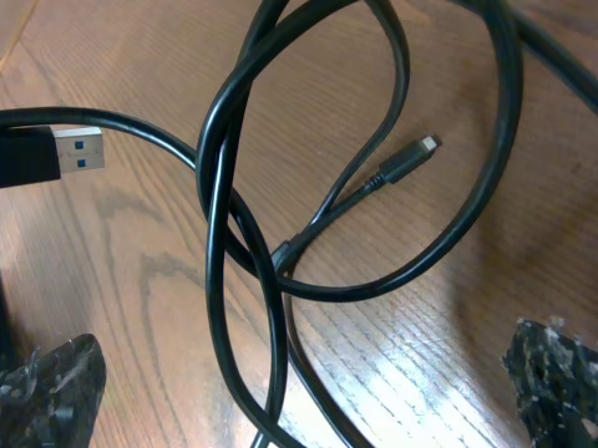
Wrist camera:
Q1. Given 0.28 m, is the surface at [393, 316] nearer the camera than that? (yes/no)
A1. Yes.

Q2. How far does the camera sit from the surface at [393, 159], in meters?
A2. Approx. 0.19 m.

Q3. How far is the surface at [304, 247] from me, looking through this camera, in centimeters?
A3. Approx. 21 cm.

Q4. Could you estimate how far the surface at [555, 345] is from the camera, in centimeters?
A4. Approx. 8 cm.

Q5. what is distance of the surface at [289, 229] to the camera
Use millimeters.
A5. Approx. 220 mm.

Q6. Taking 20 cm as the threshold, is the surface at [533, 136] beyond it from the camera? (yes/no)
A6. No.

